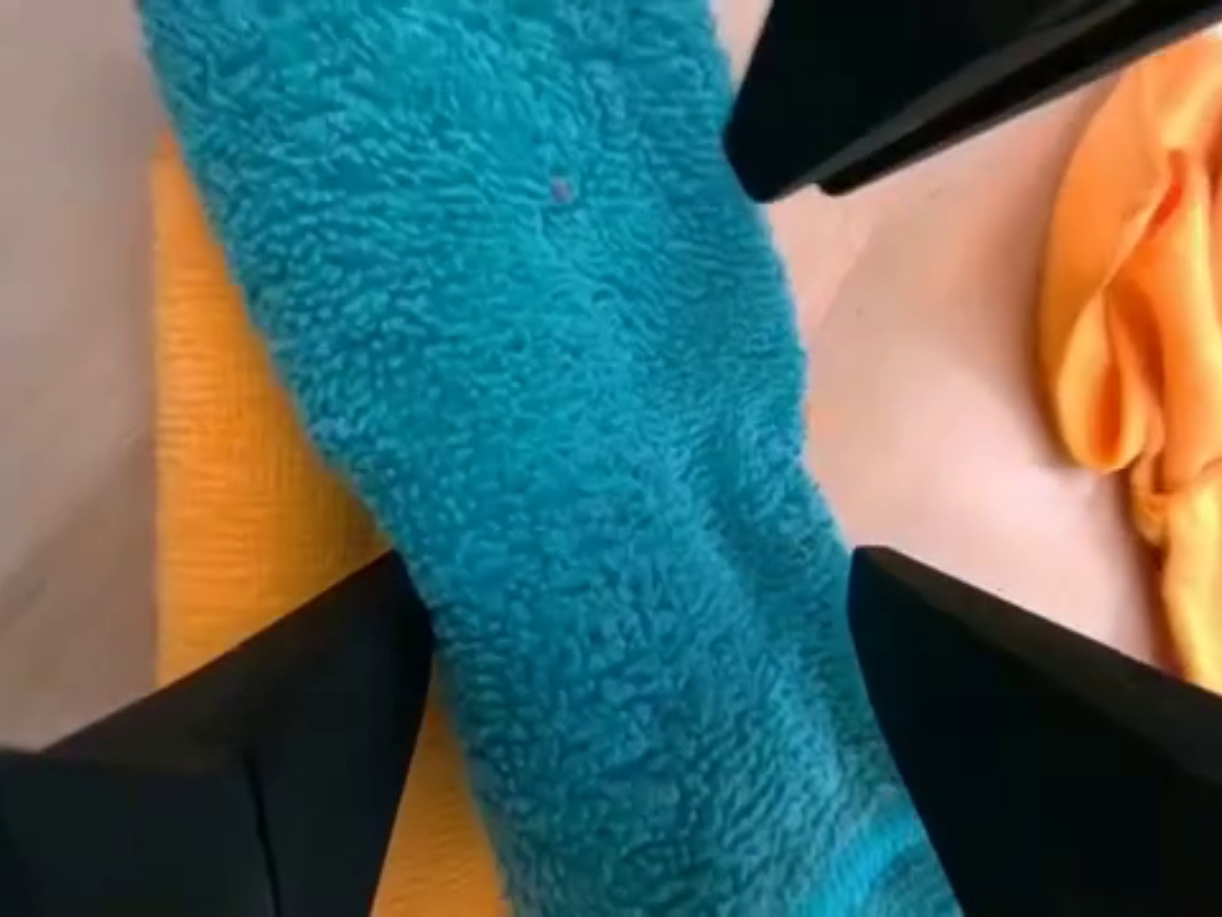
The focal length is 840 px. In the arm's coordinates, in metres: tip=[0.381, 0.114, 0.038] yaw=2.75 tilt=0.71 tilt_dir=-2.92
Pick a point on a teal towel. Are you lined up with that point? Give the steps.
Teal towel: at (495, 238)
Where the gripper would land, going straight down: (623, 603)
Gap right in the image ~ -0.018 m
Gap up in the image ~ 0.046 m
Image right, in the arm's axes = (cos(yaw), sin(yaw)) = (cos(2.75), sin(2.75)) = (-0.924, 0.382)
Image up, in the arm's axes = (-sin(yaw), cos(yaw)) = (-0.382, -0.924)
Move = gap right * image right + gap up * image up = -0.018 * (-0.924, 0.382) + 0.046 * (-0.382, -0.924) = (-0.001, -0.049) m
Target = tip + move = (0.381, 0.114) + (-0.001, -0.049) = (0.380, 0.065) m
Length of the move = sqrt((-0.001)**2 + (-0.049)**2) = 0.049 m
Lined up (within 0.02 m)? 0.049 >= 0.02, so no
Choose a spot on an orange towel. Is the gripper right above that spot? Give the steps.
Orange towel: at (1197, 373)
Where the gripper would land, going straight down: (623, 603)
Gap right in the image ~ 0.263 m
Gap up in the image ~ 0.053 m
Image right, in the arm's axes = (cos(yaw), sin(yaw)) = (cos(2.75), sin(2.75)) = (-0.924, 0.382)
Image up, in the arm's axes = (-sin(yaw), cos(yaw)) = (-0.382, -0.924)
Move = gap right * image right + gap up * image up = 0.263 * (-0.924, 0.382) + 0.053 * (-0.382, -0.924) = (-0.263, 0.051) m
Target = tip + move = (0.381, 0.114) + (-0.263, 0.051) = (0.118, 0.165) m
Length of the move = sqrt((-0.263)**2 + 0.051**2) = 0.268 m
Lined up (within 0.02 m)? 0.268 >= 0.02, so no
